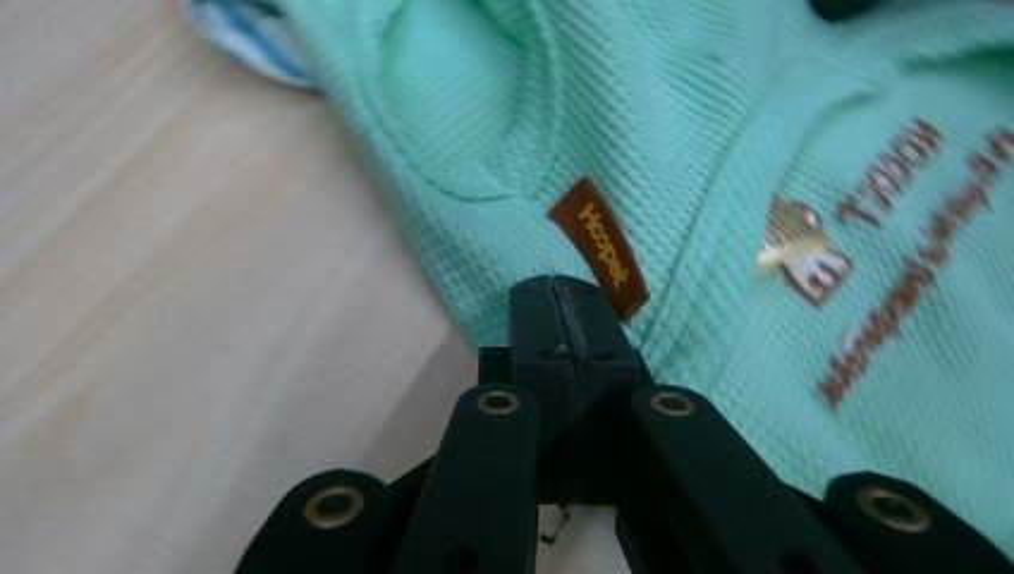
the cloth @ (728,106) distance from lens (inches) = 5
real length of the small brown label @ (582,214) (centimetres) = 3
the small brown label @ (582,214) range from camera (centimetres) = 10
